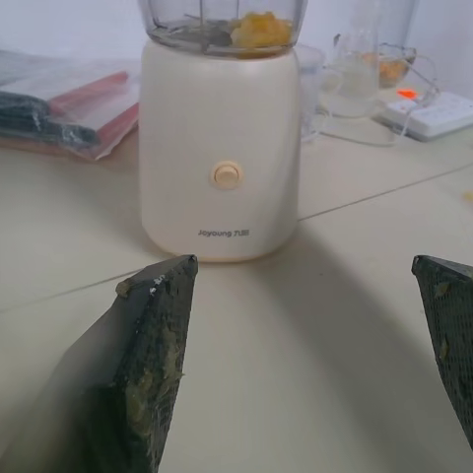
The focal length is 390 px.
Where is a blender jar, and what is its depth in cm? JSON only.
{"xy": [237, 29], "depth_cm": 23.7}
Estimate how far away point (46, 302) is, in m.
0.264
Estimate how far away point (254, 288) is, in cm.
29.2
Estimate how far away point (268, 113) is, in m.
0.254
